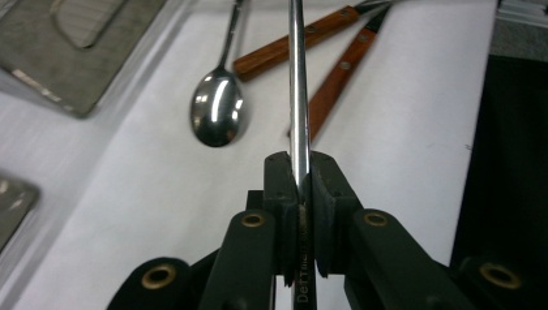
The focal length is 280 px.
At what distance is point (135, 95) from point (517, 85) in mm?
305

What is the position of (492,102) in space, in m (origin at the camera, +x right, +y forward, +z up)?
(0.177, 0.228, 0.043)

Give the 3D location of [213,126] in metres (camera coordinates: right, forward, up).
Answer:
(-0.039, 0.181, 0.018)

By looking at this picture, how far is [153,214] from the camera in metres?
0.171

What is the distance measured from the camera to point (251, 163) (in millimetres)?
177

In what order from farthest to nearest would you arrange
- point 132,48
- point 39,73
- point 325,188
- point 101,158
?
point 132,48 → point 101,158 → point 39,73 → point 325,188

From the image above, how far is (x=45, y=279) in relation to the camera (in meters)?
0.161

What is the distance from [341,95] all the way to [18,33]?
0.592ft

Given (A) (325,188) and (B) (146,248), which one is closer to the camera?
(A) (325,188)

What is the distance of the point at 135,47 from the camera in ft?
0.709

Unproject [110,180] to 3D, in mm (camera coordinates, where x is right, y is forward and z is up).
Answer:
(-105, 181, -16)

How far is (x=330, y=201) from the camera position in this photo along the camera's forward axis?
0.244 feet

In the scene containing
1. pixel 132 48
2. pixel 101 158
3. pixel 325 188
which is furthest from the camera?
pixel 132 48

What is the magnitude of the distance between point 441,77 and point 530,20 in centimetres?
120.6

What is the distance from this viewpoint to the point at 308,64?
0.658 ft

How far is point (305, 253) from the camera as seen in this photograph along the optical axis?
0.083m

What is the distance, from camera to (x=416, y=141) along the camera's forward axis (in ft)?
0.571

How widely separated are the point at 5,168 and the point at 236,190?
159 mm

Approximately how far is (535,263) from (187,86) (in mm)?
260

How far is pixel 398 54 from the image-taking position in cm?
19.8

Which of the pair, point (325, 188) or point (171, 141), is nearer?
point (325, 188)

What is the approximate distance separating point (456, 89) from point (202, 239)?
0.611 ft

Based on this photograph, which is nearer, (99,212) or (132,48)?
(99,212)
